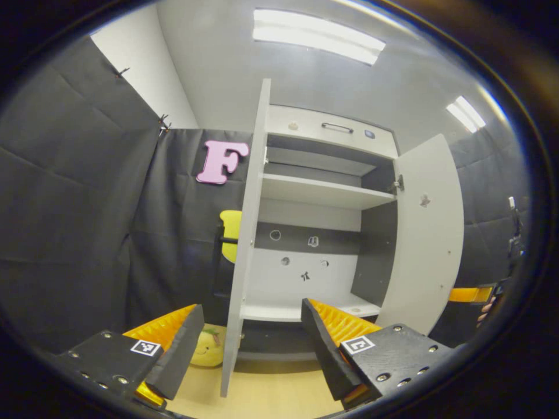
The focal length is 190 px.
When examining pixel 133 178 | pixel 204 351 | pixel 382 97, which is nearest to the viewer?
pixel 204 351

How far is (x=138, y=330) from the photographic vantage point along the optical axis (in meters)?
0.067

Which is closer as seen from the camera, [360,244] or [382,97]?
[360,244]

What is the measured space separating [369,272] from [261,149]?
2.320 ft

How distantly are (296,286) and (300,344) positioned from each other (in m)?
0.311

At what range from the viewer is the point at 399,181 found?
0.545 meters

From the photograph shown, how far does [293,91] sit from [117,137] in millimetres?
1939

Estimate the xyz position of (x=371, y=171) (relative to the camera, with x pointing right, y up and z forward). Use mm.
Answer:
(416, 188, 749)

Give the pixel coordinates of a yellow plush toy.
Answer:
(207, 348)

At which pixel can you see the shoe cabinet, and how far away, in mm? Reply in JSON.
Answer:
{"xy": [321, 192], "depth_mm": 560}

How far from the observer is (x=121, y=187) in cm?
64.7

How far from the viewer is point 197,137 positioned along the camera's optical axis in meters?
1.027

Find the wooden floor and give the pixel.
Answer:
(274, 396)

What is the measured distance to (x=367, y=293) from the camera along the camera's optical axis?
653 millimetres

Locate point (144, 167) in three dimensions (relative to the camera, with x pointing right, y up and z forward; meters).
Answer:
(-0.744, 0.281, 0.821)

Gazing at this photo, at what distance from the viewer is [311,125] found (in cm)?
53.4

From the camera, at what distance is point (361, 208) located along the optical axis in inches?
30.69

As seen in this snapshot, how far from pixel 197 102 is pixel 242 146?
176.9 centimetres

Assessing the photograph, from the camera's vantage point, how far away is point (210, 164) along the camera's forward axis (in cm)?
97.7

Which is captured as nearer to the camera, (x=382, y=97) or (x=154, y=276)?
(x=154, y=276)
